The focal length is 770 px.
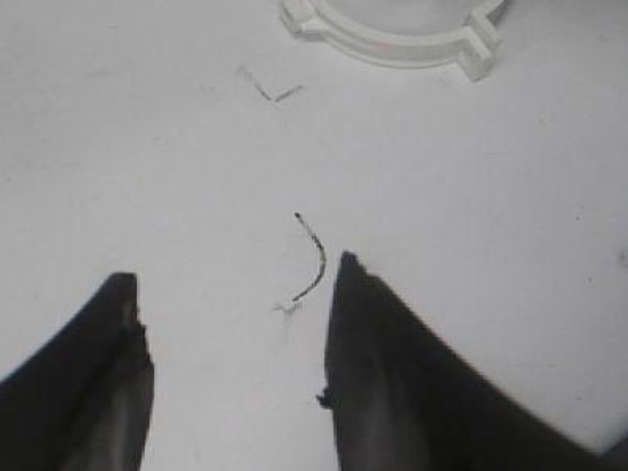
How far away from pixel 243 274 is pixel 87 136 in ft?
0.343

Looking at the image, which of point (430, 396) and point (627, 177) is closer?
point (430, 396)

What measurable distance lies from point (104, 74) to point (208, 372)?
0.159 m

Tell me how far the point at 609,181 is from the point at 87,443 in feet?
1.106

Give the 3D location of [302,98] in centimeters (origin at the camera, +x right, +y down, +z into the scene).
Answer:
(-0.5, -6.8, 38.2)

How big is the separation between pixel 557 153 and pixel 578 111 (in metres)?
0.027

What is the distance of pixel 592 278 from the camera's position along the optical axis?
0.358 m

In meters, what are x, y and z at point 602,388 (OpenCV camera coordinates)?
(0.117, 0.061, 0.341)

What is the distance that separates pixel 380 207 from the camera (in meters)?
0.364

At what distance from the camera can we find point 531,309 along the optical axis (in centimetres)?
35.1

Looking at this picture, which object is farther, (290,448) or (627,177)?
(627,177)

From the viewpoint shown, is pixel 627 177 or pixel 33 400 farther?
pixel 627 177

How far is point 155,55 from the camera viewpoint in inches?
15.20

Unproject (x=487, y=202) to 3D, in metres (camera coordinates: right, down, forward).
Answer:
(0.080, -0.016, 0.368)

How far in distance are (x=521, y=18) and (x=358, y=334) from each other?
34.0cm

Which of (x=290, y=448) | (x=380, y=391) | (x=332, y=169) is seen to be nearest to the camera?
(x=380, y=391)

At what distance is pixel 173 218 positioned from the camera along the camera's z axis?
355 millimetres

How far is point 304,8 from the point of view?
0.384m

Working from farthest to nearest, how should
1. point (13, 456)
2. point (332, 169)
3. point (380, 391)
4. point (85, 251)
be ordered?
point (332, 169) → point (85, 251) → point (380, 391) → point (13, 456)

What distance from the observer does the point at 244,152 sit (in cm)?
36.9

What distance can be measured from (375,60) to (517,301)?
135mm

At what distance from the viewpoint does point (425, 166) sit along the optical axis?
37.3cm

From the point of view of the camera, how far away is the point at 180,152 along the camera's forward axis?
367 millimetres
